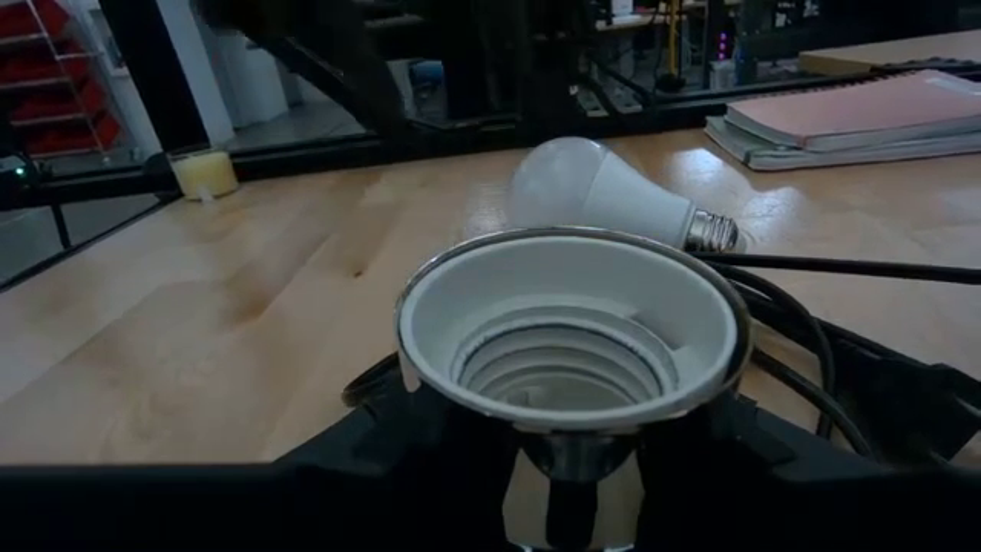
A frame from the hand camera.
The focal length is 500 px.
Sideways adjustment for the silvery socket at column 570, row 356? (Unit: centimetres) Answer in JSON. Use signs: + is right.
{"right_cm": 0.7}
